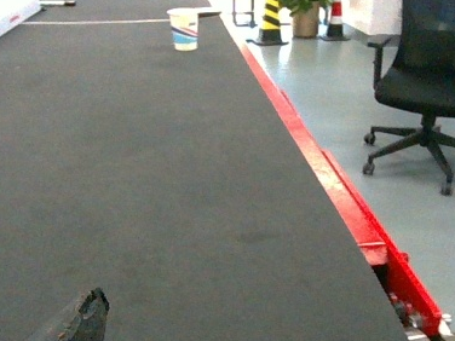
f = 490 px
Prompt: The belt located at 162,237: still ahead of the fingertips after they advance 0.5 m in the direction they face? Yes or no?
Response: No

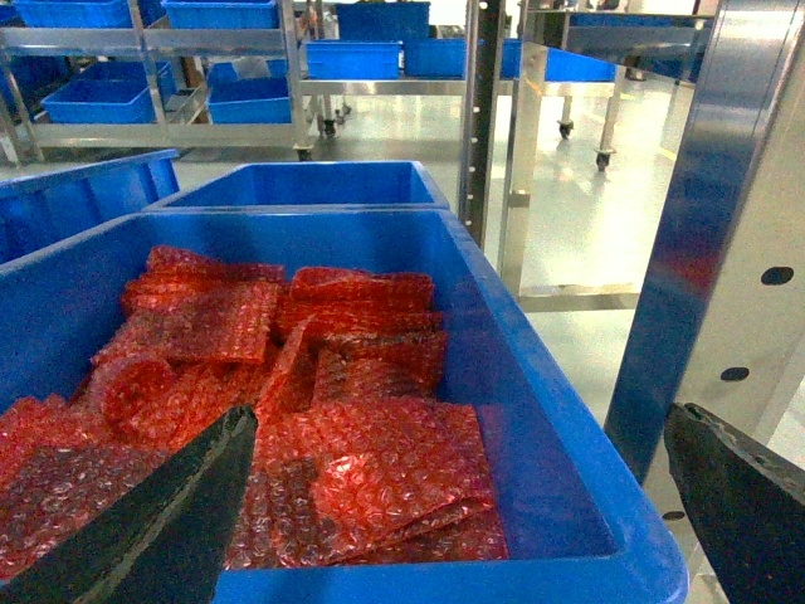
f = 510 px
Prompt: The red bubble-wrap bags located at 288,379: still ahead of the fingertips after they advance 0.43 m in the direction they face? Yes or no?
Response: No

